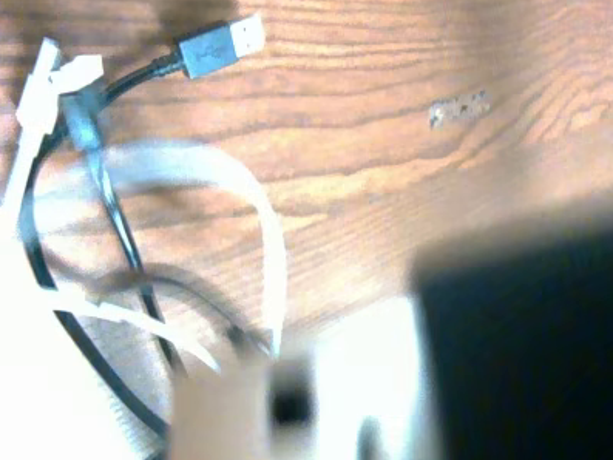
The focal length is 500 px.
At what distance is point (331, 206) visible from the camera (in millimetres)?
278

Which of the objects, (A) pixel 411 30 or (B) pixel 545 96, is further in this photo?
(B) pixel 545 96

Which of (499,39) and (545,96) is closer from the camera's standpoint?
(499,39)

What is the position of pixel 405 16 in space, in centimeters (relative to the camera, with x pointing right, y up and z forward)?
(5.7, 12.3, 28.8)

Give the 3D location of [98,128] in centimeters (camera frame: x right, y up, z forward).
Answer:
(-7.3, 3.5, 18.4)

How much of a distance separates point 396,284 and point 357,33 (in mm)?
164

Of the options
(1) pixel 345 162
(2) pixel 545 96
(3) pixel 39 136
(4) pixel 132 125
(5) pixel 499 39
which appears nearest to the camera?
(3) pixel 39 136

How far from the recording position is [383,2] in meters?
0.273

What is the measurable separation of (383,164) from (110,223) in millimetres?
166

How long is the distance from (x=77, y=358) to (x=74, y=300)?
0.024m

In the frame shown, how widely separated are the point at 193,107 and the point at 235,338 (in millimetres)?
112

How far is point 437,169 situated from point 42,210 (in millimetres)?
251

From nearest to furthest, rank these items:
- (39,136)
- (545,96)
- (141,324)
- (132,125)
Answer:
(39,136)
(132,125)
(141,324)
(545,96)

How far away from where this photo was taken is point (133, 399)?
215 millimetres

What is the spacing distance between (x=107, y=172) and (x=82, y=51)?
0.135 ft

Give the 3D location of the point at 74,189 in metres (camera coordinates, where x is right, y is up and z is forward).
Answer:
(-0.081, 0.014, 0.184)

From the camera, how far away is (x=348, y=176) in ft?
0.931

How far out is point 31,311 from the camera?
0.182 m

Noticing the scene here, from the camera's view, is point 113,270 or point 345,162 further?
point 345,162

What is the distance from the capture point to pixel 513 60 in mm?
391

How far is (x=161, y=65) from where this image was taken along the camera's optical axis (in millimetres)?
192

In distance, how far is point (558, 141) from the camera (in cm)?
49.5

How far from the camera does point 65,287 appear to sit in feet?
0.619
